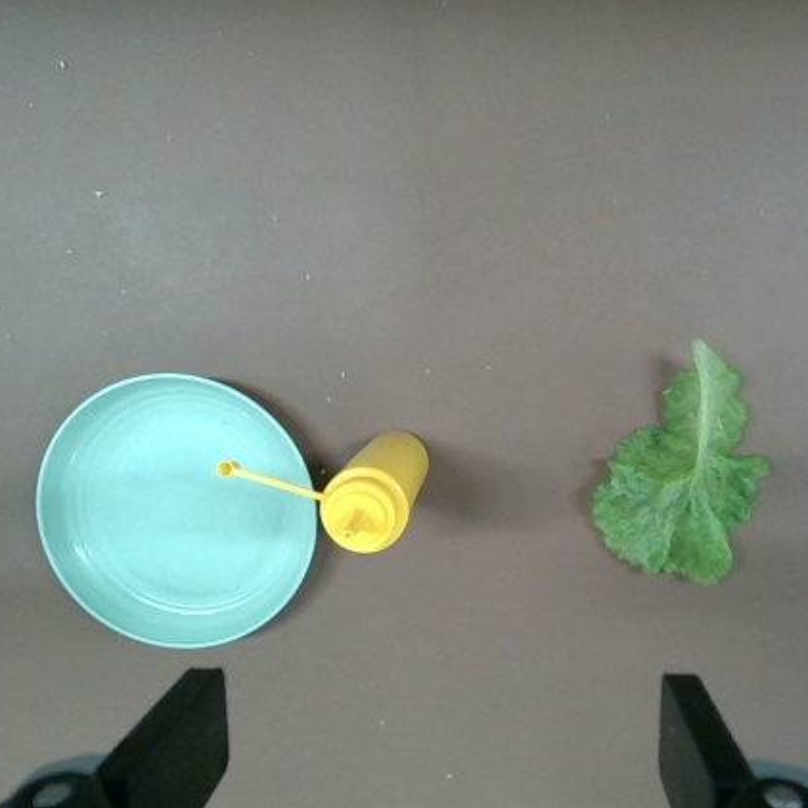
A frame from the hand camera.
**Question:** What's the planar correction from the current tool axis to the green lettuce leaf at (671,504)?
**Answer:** Right by 13 cm, down by 4 cm

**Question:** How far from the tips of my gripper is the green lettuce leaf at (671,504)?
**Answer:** 38 cm

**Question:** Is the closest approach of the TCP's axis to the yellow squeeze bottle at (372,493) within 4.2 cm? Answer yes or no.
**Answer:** No

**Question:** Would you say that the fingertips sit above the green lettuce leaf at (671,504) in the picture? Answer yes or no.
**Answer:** No

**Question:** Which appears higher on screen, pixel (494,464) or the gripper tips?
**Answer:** Pixel (494,464)

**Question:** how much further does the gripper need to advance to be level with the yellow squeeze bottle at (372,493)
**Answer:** 23 cm

